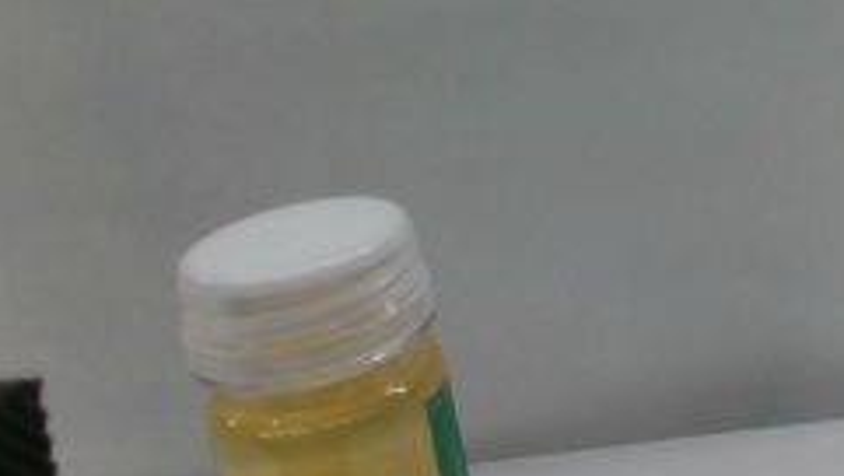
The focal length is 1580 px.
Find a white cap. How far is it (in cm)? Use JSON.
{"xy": [302, 285], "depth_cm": 23.9}
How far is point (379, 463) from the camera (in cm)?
24.5
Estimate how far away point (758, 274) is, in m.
0.597
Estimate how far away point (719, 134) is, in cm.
57.8
